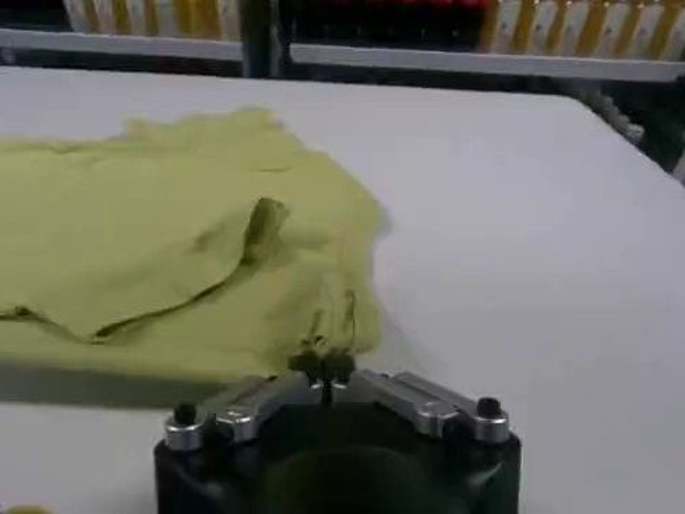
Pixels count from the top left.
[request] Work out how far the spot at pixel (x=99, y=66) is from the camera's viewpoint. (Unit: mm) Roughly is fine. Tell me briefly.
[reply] About 1302 mm from the camera.
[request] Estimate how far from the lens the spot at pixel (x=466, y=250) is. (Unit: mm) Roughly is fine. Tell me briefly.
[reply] 346 mm, roughly.
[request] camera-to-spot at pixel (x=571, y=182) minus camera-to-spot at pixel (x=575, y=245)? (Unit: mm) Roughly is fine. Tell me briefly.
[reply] I'd say 87 mm.
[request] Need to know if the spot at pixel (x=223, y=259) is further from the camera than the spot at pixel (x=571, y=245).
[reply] no
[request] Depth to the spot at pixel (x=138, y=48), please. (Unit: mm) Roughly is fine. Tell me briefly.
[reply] Somewhere near 1066 mm.
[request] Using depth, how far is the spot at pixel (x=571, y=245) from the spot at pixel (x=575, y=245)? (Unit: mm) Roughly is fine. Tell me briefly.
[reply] About 3 mm, straight-line.
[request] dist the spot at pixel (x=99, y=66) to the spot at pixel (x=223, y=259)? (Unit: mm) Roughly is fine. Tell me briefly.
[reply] Best guess: 1316 mm.
